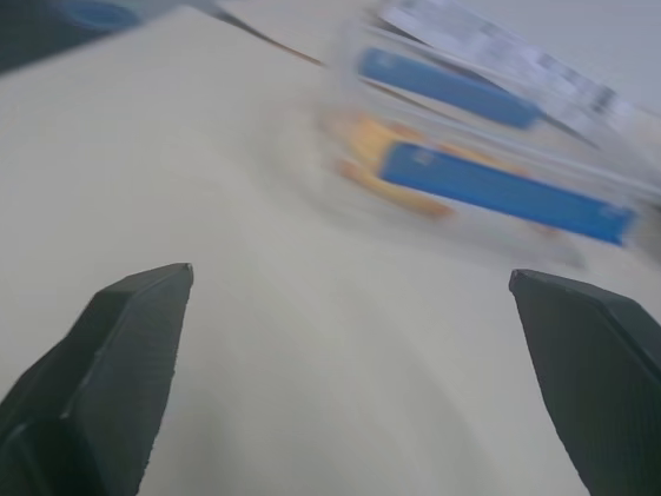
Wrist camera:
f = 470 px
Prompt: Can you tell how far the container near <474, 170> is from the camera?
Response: 23 cm.

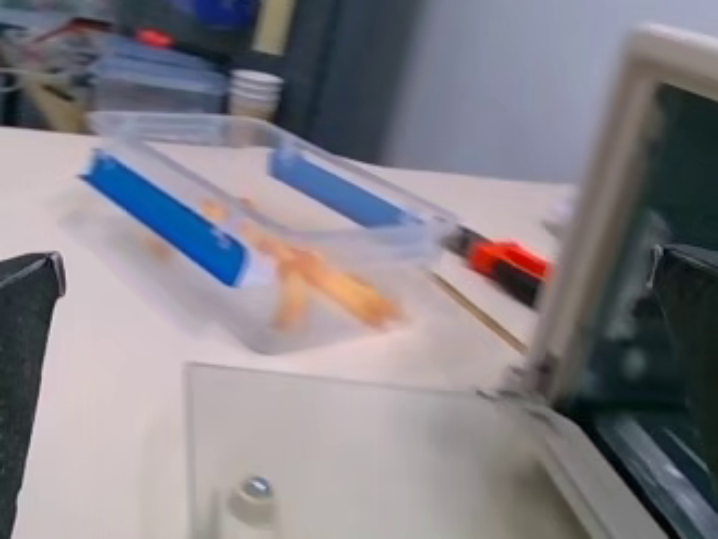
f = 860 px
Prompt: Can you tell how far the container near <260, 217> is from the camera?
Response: 41 cm.

